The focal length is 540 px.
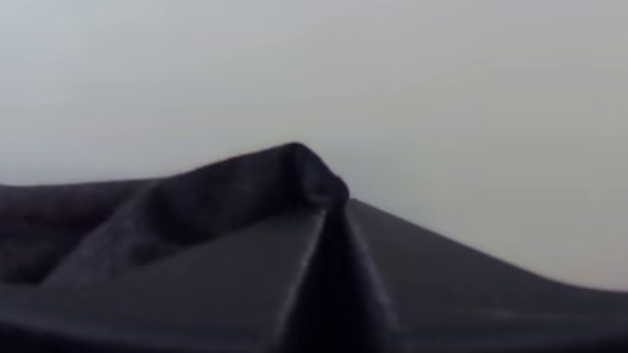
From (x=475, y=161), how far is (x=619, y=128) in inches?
7.23

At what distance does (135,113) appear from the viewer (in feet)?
1.79

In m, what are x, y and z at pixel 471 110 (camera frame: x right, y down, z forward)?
(0.164, -0.067, 0.543)

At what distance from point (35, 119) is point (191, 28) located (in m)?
0.22

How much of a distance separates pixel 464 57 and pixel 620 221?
0.32m

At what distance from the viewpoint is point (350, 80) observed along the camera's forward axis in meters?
0.53

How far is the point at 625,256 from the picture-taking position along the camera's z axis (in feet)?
2.09

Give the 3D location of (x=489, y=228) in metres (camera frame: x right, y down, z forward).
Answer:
(0.203, 0.066, 0.606)

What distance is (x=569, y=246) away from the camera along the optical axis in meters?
0.62

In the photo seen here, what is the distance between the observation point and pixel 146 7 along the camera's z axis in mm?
498

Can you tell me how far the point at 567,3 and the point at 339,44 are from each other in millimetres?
245

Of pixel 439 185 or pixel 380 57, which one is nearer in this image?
pixel 380 57

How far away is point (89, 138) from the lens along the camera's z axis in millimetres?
558

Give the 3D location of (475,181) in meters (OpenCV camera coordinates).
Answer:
(0.178, 0.010, 0.579)

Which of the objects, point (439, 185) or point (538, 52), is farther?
point (439, 185)

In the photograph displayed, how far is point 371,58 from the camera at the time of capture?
1.704ft

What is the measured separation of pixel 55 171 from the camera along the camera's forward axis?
0.58 metres

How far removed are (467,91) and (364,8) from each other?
0.454 ft

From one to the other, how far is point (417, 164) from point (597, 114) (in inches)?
8.54

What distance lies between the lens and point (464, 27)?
0.51 m
